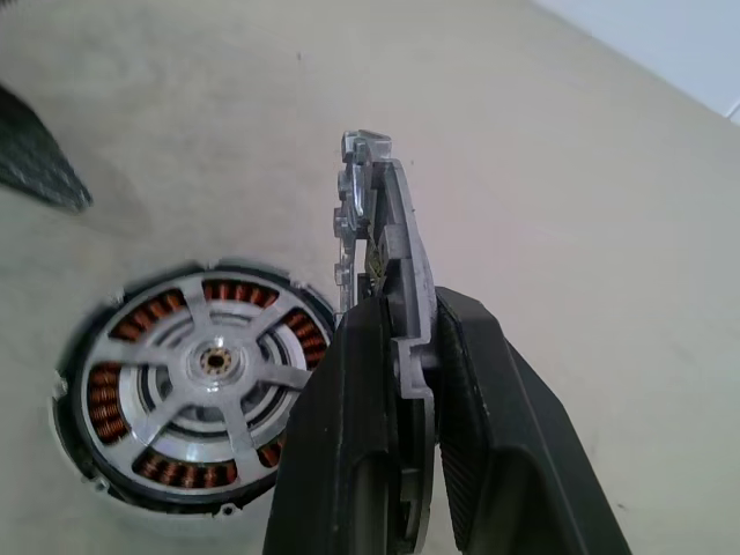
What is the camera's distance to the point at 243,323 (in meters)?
0.159

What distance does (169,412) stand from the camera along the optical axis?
0.447 feet

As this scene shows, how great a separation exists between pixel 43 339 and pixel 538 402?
171mm

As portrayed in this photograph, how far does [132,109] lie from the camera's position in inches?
10.47

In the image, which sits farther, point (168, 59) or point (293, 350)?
point (168, 59)

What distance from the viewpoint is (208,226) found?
224 millimetres

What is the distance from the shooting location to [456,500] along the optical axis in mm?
69

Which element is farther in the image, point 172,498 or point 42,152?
point 42,152

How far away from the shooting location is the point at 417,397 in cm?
6.6

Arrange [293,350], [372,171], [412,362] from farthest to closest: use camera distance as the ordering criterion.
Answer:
1. [293,350]
2. [372,171]
3. [412,362]

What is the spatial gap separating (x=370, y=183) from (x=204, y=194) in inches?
6.03

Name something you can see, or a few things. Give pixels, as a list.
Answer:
- lid (383,250)

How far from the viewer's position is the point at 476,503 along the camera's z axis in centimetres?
6.1

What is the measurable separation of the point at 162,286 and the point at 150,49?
23.8 cm

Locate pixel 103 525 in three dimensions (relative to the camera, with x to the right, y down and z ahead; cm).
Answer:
(-7.3, 6.8, 12.6)

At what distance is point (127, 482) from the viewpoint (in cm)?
12.4

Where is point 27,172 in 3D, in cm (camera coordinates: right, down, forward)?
(-12.4, -4.0, 16.5)
